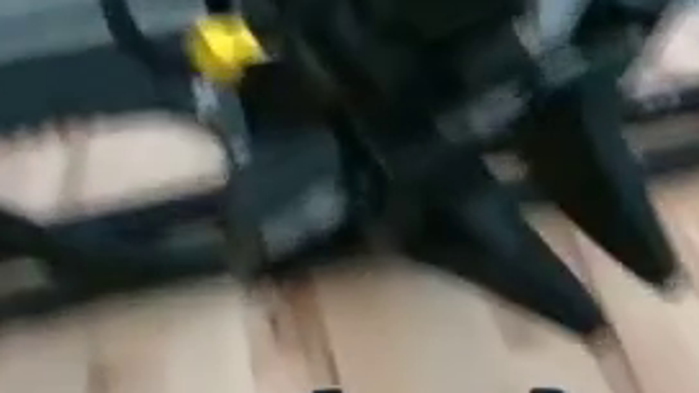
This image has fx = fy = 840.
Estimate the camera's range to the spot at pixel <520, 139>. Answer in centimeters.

Close to 29.7 cm.

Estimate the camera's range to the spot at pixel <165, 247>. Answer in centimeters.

Close to 50.0 cm.

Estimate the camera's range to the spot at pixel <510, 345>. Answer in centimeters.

Close to 44.9 cm.

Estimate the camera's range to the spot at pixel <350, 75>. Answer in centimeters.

Close to 26.7 cm.

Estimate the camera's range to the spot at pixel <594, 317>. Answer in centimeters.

Close to 24.1 cm.

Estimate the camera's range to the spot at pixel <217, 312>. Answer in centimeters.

Close to 49.1 cm.

